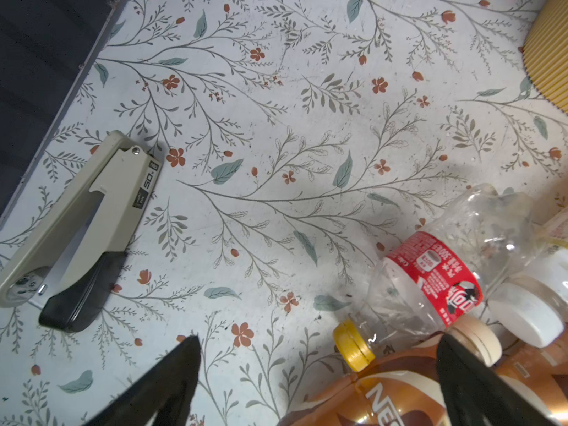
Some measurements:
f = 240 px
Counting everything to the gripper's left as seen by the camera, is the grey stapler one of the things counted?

yes

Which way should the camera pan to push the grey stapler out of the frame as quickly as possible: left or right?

right

